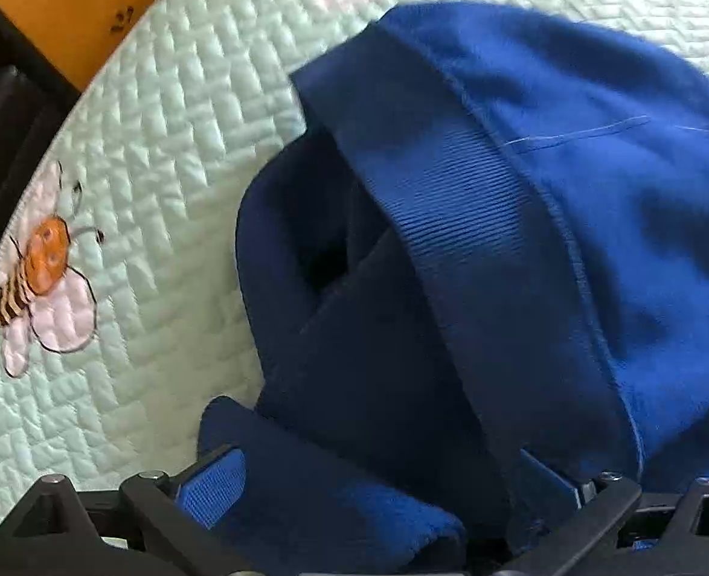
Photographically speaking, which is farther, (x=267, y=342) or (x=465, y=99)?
(x=267, y=342)

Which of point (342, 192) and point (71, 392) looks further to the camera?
point (71, 392)

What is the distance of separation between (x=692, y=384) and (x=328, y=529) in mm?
149

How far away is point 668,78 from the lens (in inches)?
8.02

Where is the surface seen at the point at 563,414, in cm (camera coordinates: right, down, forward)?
(6.7, 3.9, 13.0)

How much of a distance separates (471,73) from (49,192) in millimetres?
261

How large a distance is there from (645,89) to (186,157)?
263 mm

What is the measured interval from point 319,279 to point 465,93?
0.093 meters

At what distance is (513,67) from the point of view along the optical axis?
0.576ft

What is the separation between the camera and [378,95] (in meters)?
0.173

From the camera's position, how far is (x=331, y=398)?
0.166 meters

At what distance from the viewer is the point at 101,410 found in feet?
0.690

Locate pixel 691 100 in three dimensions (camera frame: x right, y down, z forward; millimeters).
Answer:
(199, -123, 201)

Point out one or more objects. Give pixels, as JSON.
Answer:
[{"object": "ribbed hem band", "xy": [527, 217]}]

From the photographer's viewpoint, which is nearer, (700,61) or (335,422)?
(335,422)

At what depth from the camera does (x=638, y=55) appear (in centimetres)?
20.4

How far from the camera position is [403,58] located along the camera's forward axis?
6.71 inches

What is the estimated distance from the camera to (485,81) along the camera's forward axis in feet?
0.552
